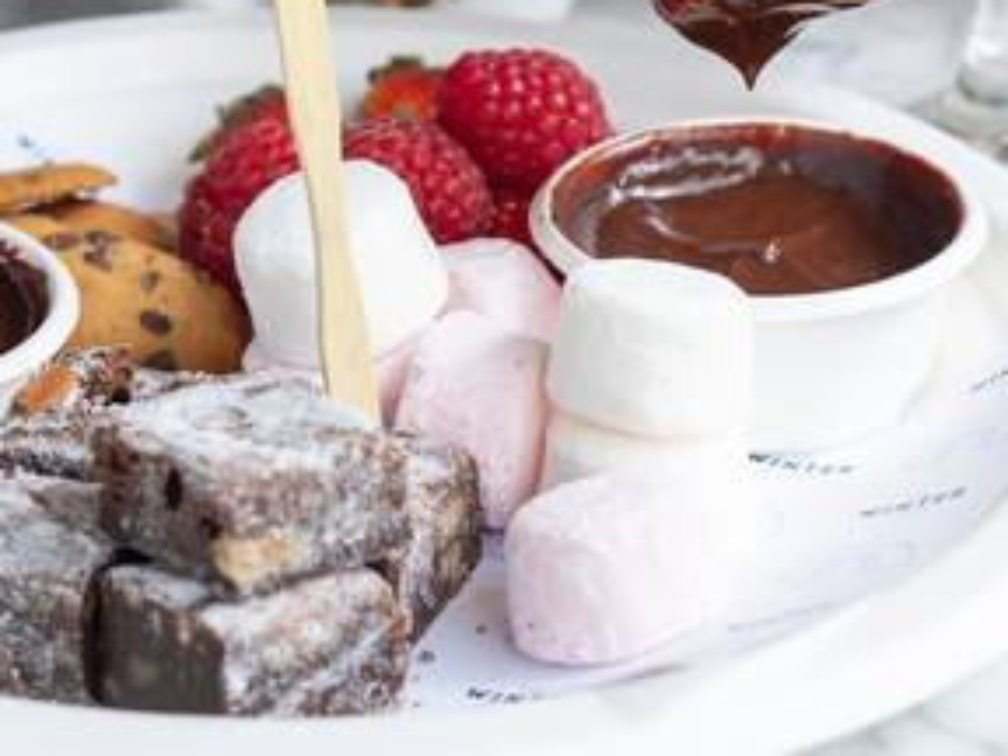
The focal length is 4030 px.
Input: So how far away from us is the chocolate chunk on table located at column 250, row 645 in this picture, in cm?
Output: 53.4 cm, roughly.
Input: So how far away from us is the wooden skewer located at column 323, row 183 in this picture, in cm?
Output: 59.9 cm, roughly.
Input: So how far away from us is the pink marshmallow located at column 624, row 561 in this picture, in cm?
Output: 55.4 cm, roughly.
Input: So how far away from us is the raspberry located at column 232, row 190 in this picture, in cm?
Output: 65.0 cm, roughly.
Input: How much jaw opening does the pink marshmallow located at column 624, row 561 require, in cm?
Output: Roughly 2.5 cm.
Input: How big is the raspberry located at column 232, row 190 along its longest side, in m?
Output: I'd guess 0.027 m.
